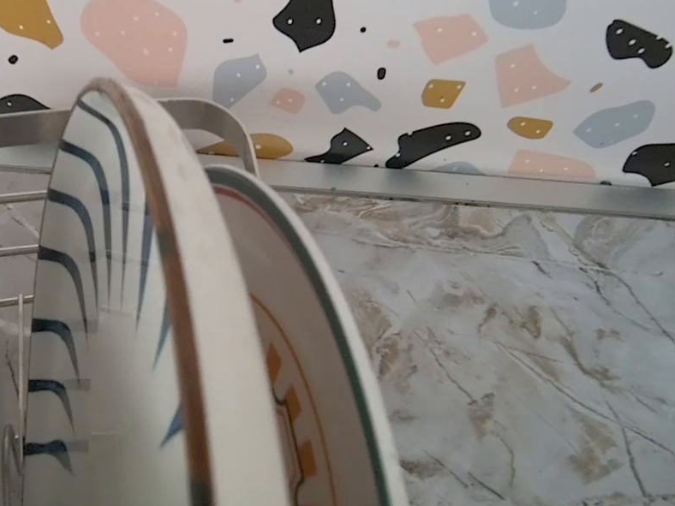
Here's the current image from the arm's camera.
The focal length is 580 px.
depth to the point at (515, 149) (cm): 39.9
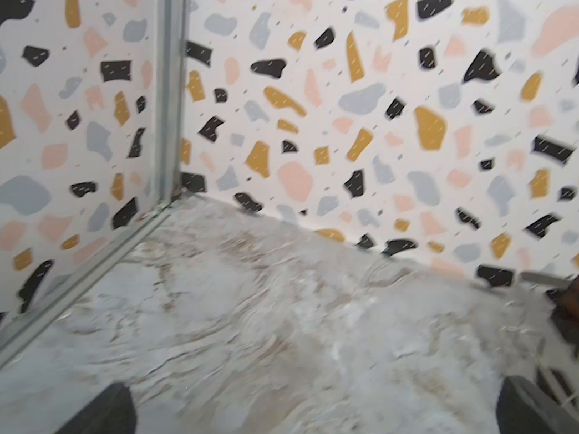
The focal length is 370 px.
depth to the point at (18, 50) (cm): 33.7
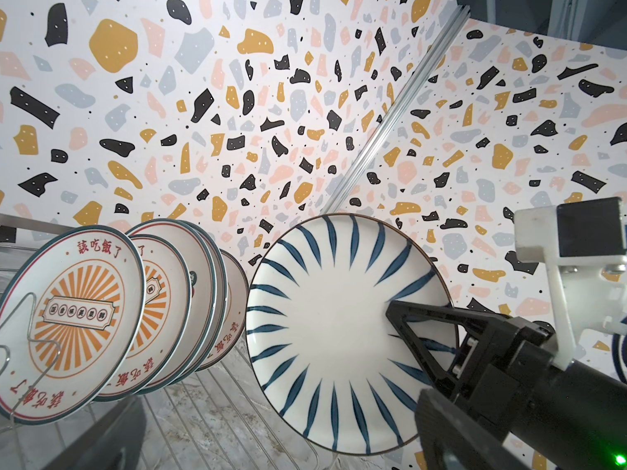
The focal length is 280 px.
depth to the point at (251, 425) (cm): 41.3
